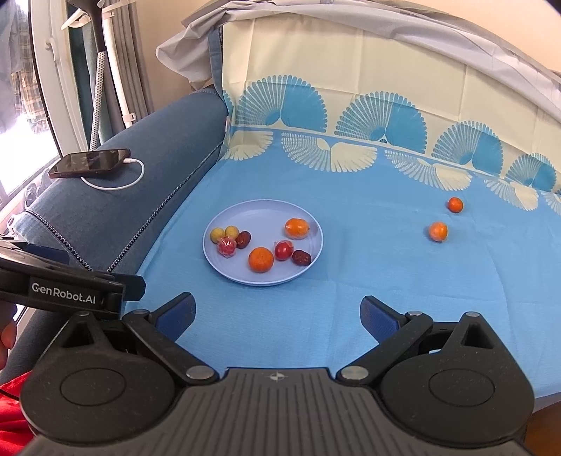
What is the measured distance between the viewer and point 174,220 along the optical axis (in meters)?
0.476

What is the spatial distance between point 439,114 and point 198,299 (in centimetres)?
76.3

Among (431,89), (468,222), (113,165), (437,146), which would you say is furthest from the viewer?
(437,146)

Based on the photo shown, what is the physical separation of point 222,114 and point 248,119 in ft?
0.259

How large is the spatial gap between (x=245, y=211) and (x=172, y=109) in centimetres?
36.6

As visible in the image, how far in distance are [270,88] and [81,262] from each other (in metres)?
0.637

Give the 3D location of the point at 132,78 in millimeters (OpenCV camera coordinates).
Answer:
(-596, -640, 805)

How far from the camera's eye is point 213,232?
43.4 cm

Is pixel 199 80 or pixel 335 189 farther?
pixel 199 80

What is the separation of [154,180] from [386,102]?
62.0cm

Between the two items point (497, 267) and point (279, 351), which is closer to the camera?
point (279, 351)

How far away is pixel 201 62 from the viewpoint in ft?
2.217

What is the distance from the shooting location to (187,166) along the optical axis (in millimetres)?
547

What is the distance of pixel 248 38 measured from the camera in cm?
59.7

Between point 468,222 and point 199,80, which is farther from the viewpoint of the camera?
point 199,80

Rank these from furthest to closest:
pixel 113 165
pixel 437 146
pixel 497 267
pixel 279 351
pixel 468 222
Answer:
pixel 437 146
pixel 468 222
pixel 497 267
pixel 113 165
pixel 279 351

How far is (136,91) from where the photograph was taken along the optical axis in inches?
33.63

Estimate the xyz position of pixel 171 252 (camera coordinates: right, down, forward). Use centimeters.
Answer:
(-18.4, 2.9, 42.5)

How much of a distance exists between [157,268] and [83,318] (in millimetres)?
347

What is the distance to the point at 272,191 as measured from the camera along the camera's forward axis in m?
0.571

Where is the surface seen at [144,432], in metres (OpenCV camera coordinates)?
(-0.025, 0.037, 0.034)

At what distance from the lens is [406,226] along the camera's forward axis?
1.563 feet

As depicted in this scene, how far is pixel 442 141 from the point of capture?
0.632m
